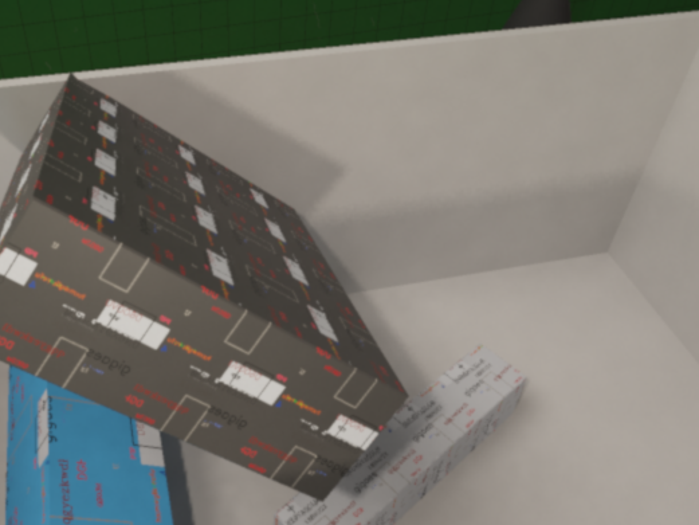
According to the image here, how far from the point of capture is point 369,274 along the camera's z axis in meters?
0.60

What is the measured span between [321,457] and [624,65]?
0.37 meters

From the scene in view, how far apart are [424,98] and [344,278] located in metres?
0.16

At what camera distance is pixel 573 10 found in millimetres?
1063

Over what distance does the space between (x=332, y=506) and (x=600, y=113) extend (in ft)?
1.10

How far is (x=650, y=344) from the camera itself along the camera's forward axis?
602 millimetres

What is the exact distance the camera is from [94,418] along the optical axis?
0.41 m

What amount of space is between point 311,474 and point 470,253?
13.69 inches

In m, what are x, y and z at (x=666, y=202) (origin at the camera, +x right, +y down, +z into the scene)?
(0.238, -0.046, 0.597)

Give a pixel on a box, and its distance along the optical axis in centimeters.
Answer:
[176,298], 25.5 centimeters

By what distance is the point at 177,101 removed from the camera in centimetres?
43.9

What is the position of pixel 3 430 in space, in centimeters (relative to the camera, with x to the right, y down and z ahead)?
(-23.4, 11.4, 48.6)

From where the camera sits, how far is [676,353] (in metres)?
0.60

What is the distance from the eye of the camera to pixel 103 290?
24.6 cm

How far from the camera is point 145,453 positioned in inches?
16.35
